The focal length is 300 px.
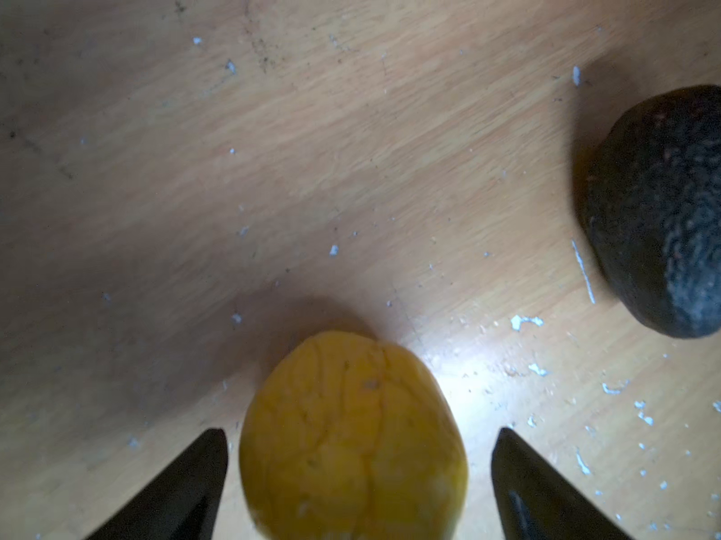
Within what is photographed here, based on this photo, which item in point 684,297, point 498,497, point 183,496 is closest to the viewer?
point 183,496

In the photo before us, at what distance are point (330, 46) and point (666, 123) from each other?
128 mm

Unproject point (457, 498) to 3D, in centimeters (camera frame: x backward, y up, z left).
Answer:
(-9.0, -6.3, -2.8)

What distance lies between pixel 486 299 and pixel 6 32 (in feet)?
0.661

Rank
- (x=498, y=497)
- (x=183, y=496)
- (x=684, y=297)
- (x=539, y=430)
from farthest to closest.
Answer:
1. (x=539, y=430)
2. (x=684, y=297)
3. (x=498, y=497)
4. (x=183, y=496)

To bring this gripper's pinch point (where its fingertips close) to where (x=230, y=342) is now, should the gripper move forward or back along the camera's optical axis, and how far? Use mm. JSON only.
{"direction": "forward", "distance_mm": 21}

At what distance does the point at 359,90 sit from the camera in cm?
12.3

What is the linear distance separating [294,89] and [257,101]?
0.049 feet

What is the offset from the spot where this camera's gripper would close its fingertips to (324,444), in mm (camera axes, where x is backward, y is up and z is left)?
(9, 4, 6)

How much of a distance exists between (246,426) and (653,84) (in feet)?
0.755

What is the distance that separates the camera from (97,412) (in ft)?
0.352

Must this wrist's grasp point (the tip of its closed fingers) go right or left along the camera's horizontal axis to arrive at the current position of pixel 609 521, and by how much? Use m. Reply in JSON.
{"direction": "right", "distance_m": 0.055}

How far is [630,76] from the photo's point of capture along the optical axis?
15.0cm

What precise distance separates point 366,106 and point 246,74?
48 millimetres

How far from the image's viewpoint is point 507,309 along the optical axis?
143 millimetres

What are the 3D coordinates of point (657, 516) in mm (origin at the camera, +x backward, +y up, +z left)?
(-171, -125, -161)

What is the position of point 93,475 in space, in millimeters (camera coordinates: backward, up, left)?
(-108, -72, 100)

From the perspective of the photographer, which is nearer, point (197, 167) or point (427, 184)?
point (197, 167)

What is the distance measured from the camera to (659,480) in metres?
0.170

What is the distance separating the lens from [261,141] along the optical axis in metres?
0.115

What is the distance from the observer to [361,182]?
125 millimetres

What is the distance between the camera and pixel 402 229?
0.130 m

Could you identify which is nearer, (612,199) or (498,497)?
(498,497)

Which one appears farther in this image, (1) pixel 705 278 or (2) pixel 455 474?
(1) pixel 705 278

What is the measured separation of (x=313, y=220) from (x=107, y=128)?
3.12 inches

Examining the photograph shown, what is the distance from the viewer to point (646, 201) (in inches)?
4.66

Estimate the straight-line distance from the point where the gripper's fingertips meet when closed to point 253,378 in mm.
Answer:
46
